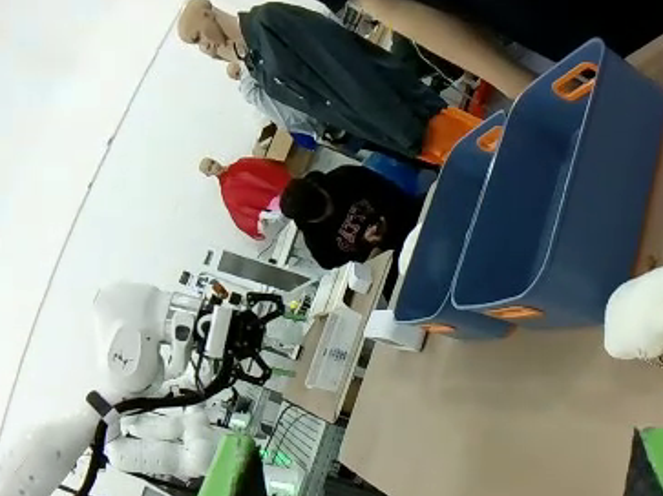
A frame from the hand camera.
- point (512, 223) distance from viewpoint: 28.6 in
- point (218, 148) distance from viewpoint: 202.3 in
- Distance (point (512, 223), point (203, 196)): 177.5 in
